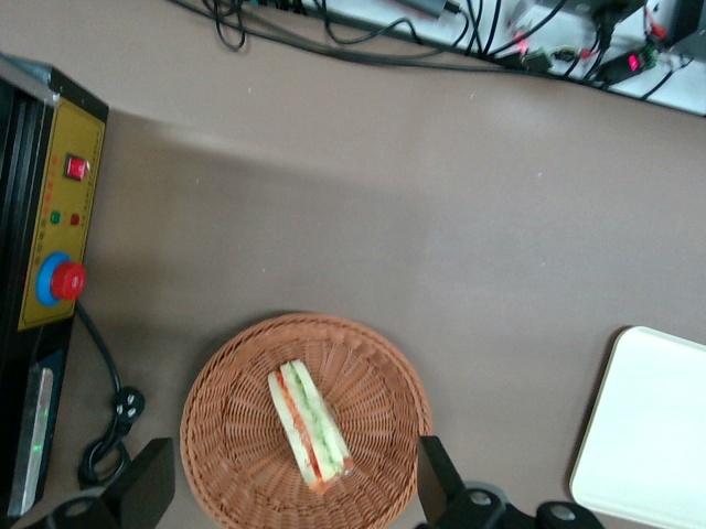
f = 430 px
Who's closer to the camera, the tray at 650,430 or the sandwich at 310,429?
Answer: That would be the sandwich.
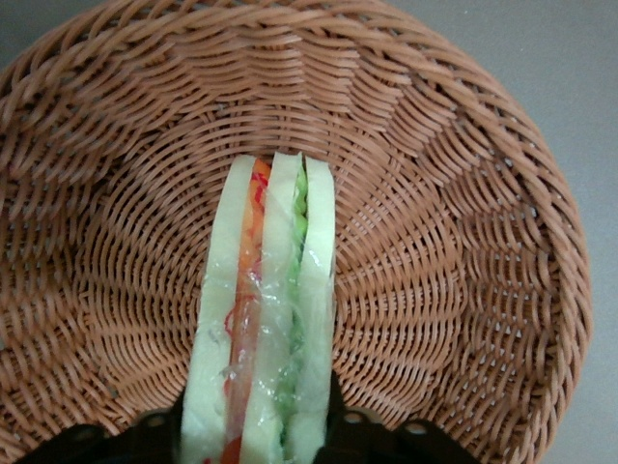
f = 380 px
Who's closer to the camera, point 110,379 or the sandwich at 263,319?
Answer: That would be the sandwich at 263,319.
